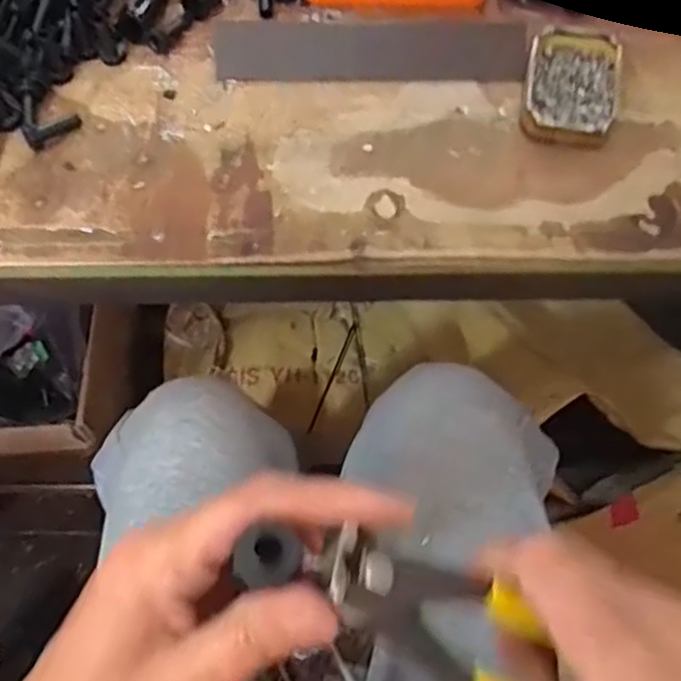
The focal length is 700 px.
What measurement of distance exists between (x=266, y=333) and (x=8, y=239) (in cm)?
77.8

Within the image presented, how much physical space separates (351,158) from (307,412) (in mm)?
703

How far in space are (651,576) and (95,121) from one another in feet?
2.81

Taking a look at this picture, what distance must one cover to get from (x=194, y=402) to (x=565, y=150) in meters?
0.30

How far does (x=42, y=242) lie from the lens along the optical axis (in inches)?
17.72

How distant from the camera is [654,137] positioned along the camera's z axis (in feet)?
1.53

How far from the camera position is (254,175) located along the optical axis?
46.6 cm

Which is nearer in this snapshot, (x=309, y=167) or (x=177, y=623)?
(x=177, y=623)

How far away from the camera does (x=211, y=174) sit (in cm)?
46.7

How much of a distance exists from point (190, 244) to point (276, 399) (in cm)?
71.9

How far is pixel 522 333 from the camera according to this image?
0.83 metres

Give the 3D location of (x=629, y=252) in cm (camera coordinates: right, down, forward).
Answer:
(17.6, -5.4, 42.7)

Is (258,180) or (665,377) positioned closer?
(258,180)

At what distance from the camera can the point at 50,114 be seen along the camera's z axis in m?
0.49

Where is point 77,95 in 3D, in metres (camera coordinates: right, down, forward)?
(-0.188, -0.175, 0.501)

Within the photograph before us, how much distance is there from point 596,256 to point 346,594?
0.30m

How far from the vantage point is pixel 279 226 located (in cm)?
44.7

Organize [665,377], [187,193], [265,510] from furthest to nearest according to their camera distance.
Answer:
[665,377] → [187,193] → [265,510]

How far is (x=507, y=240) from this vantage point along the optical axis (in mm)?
436

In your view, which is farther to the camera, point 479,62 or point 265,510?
point 479,62

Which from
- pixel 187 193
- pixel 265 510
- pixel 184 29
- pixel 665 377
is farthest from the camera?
pixel 665 377

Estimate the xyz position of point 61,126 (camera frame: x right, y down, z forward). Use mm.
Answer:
(-193, -148, 485)

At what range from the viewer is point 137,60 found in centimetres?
51.7
